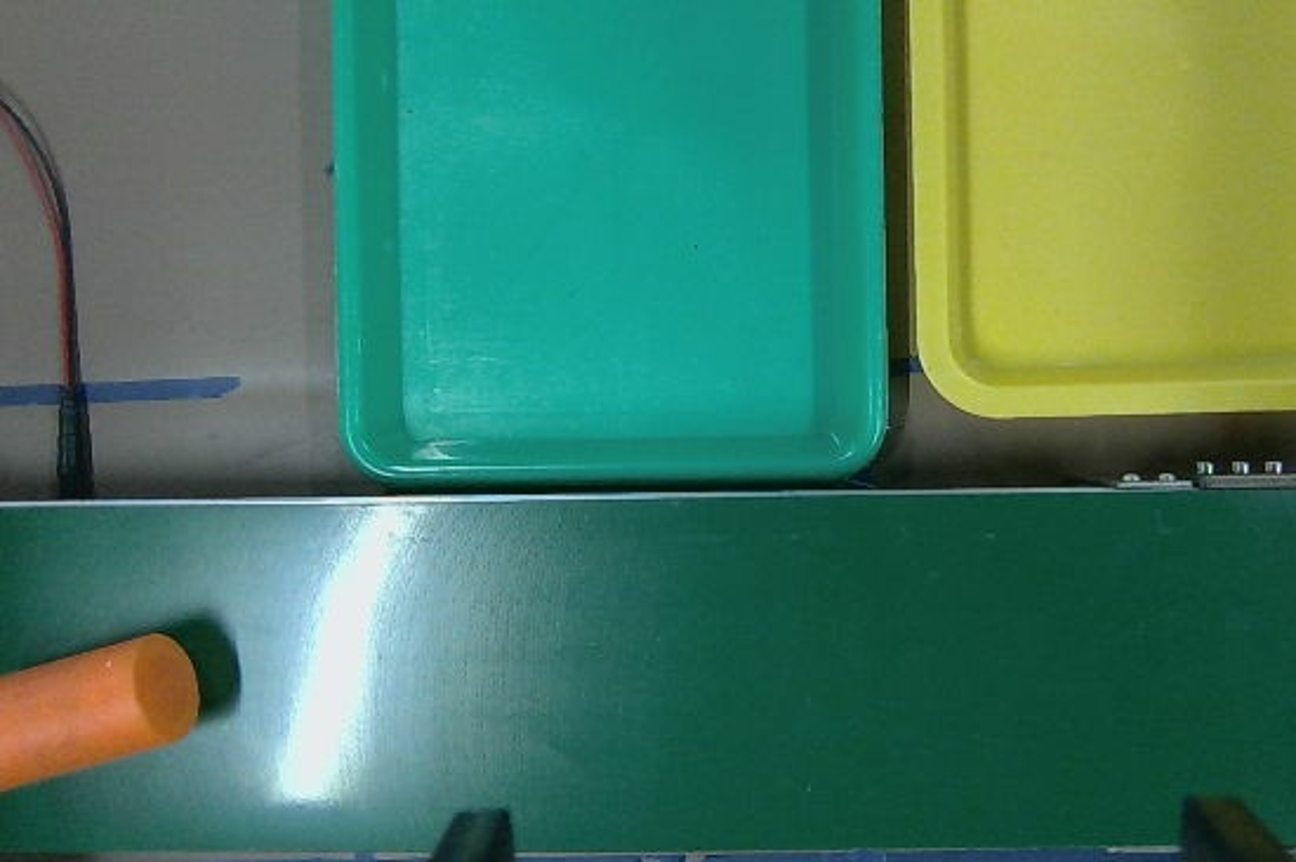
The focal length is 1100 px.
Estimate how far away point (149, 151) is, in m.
0.531
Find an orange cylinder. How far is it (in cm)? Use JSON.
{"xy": [111, 703], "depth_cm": 43.9}
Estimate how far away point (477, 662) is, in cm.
46.2
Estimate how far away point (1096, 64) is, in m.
0.515
